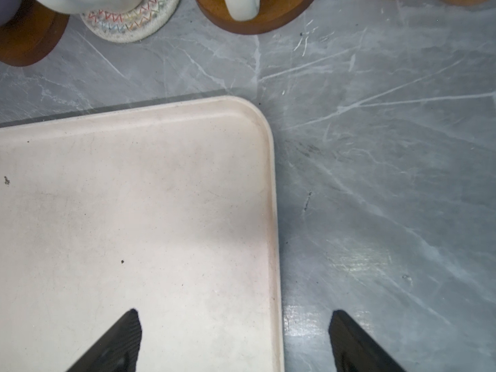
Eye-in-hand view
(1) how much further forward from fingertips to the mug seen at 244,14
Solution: About 9.0 cm.
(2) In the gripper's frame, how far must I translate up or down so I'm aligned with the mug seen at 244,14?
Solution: Up 11.4 cm.
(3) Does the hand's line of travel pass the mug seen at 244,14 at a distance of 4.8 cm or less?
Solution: No
